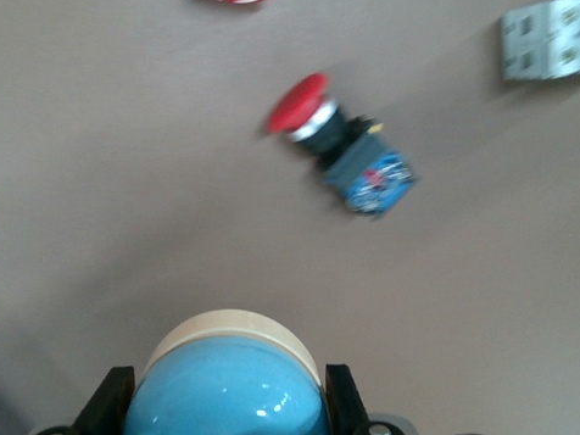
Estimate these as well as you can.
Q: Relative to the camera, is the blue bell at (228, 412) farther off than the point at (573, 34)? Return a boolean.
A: false
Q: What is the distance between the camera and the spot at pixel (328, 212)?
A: 27.8 centimeters
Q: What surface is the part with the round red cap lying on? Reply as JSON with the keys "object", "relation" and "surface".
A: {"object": "part with round red cap", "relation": "on", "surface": "plain greyish surface"}
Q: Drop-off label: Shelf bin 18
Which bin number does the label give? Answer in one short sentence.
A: The label gives bin number 18.
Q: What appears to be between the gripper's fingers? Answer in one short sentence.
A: A glossy light blue dome with a cream rim is between the black fingers.
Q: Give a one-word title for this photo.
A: Parts
